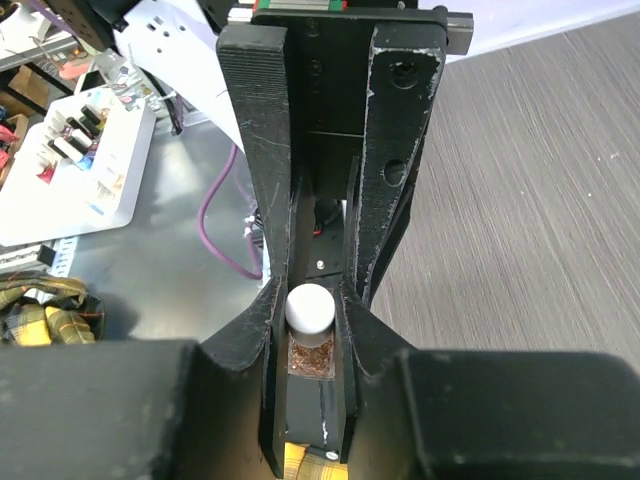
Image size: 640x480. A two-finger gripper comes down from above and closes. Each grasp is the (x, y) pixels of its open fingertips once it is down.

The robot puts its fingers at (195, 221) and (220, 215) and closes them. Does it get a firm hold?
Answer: Yes

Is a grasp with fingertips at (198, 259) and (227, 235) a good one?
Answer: Yes

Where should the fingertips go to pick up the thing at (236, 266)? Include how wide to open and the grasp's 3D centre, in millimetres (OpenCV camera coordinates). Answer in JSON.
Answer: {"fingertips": [[196, 233], [222, 224]], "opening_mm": 42, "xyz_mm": [-167, -16, 583]}

